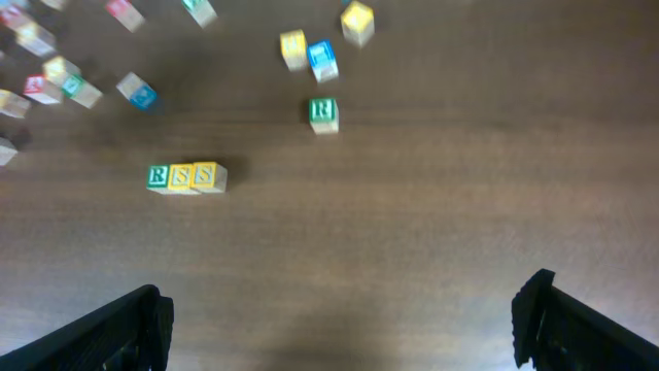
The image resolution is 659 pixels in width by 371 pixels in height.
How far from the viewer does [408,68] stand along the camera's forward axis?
1.380 ft

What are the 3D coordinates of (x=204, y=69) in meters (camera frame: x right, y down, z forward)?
(-0.174, -0.165, 0.475)

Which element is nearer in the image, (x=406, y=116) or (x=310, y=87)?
(x=406, y=116)

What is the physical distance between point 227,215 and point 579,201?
1.299 feet

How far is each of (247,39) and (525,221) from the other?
1.394 feet

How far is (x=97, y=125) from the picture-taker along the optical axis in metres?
0.484

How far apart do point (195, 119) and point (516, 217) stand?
41.6cm

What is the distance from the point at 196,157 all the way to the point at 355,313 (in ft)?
0.925

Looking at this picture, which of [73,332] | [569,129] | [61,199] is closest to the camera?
[73,332]

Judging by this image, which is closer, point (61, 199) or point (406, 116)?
point (406, 116)

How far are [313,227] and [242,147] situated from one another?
0.141 m

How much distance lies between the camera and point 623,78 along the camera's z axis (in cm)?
37.3

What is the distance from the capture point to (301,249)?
0.388m

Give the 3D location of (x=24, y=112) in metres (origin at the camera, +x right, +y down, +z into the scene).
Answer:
(-0.468, -0.111, 0.512)

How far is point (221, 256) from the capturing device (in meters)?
0.403

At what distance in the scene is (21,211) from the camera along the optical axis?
469mm

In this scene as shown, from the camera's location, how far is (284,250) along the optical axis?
391 millimetres

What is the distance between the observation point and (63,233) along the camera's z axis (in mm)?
449

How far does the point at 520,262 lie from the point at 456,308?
8.2 cm

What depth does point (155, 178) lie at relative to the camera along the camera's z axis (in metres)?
0.409

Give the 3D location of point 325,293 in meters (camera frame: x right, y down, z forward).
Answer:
(-0.001, 0.120, 0.371)

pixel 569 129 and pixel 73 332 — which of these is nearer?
pixel 73 332

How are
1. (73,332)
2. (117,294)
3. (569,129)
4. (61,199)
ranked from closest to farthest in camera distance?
(73,332) → (569,129) → (117,294) → (61,199)
